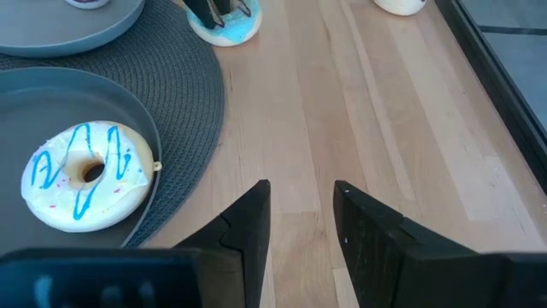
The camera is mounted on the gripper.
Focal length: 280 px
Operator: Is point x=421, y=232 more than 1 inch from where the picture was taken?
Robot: yes
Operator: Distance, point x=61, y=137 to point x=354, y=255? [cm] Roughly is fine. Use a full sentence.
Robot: The distance from point x=61, y=137 to point x=354, y=255 is 21 centimeters.
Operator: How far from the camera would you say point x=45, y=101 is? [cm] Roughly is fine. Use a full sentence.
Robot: In this image, the depth of point x=45, y=101 is roughly 24 centimeters.
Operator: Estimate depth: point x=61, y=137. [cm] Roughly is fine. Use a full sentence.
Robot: From the lens, point x=61, y=137 is about 20 centimeters away.
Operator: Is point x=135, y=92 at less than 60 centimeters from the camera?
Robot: yes
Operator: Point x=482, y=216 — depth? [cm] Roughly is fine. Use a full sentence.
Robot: The estimated depth of point x=482, y=216 from the camera is 26 centimeters.
